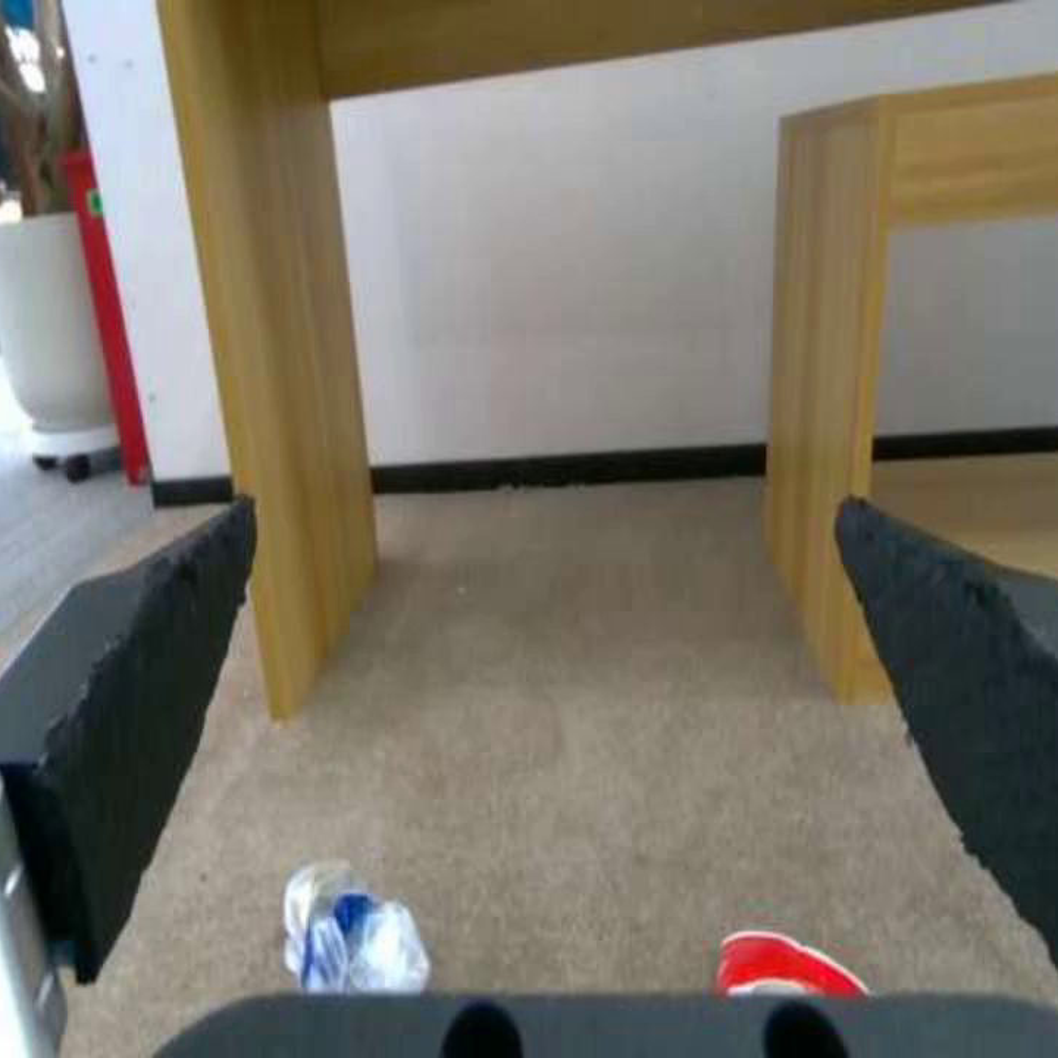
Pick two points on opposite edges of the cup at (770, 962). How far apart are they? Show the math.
True size ≈ 8.3 cm
Edge pixels: (719, 962), (841, 964)
Apparent size = √((841 − 719)² + (964 − 962)²) = 122 px
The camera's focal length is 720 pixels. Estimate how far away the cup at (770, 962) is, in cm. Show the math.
Depth = focal length × true size / apparent size = 720 × 8.3 / 122 = 49.0 cm
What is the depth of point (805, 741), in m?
0.740
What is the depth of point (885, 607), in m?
0.108
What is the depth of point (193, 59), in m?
0.675
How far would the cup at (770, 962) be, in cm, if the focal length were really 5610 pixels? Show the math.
Depth = focal length × true size / apparent size = 5610 × 8.3 / 122 = 381.7 cm
